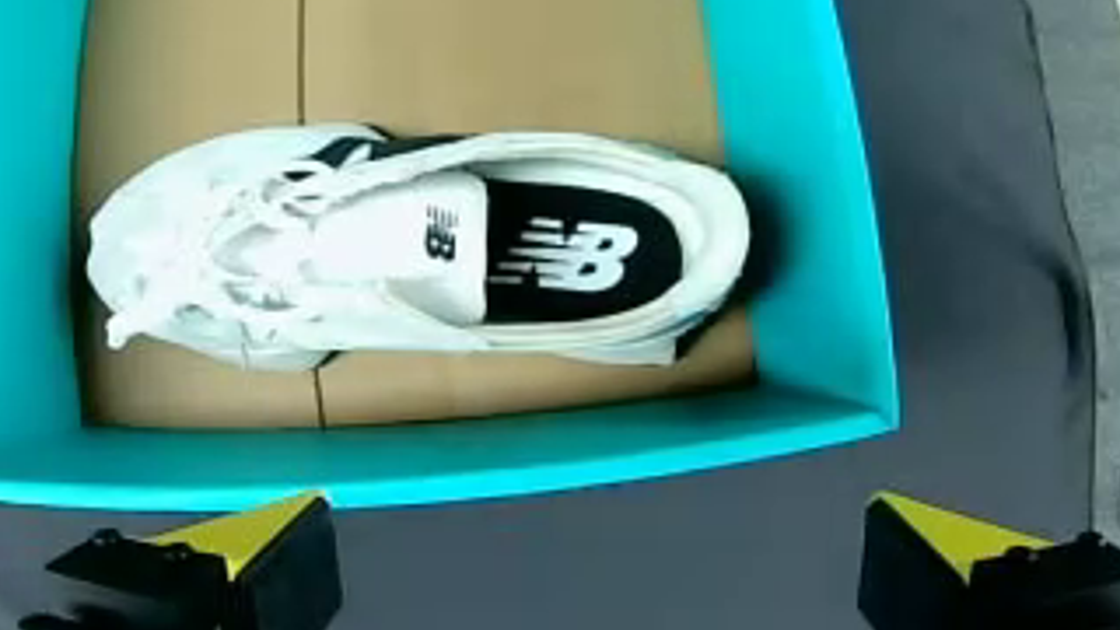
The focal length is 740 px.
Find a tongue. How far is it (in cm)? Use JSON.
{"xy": [414, 236], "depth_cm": 25.5}
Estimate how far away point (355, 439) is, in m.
0.29
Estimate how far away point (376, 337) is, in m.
0.25
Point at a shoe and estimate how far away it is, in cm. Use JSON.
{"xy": [264, 250], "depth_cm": 25.5}
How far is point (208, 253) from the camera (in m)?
0.24
